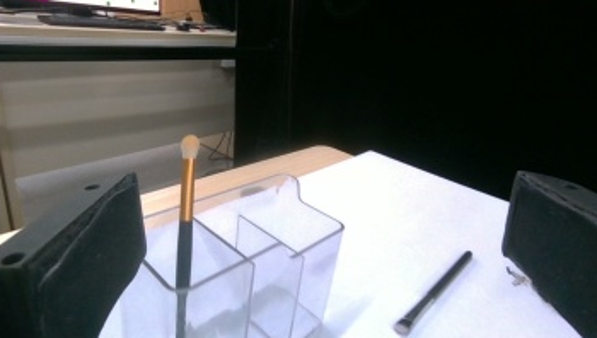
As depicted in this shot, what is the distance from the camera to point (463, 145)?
118.5cm

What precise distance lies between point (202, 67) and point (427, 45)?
3.318 feet

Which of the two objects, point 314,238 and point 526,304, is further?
point 526,304

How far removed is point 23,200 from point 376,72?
1.42 m

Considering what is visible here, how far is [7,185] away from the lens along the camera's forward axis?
123.2 cm

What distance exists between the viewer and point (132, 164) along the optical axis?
179.2 centimetres

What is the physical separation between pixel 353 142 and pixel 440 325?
1234mm

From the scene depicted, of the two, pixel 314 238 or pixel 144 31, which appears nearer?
pixel 314 238

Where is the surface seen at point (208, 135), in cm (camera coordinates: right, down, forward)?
(-46.5, -17.3, 190.4)

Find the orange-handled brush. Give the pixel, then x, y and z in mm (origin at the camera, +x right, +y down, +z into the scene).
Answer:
[186,203], at (-62, 19, 205)

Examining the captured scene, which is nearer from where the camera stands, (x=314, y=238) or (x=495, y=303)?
(x=314, y=238)

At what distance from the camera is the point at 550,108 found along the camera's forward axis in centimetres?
98.3

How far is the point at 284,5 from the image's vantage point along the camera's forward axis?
1.39 metres

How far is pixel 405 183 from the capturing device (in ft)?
1.77

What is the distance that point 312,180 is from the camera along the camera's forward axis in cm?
51.0

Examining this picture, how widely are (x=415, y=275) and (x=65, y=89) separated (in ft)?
4.50

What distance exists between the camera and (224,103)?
190.7 cm

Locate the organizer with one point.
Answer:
[284,244]

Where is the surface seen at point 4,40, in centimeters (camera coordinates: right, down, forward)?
(-69.2, -30.3, 83.5)
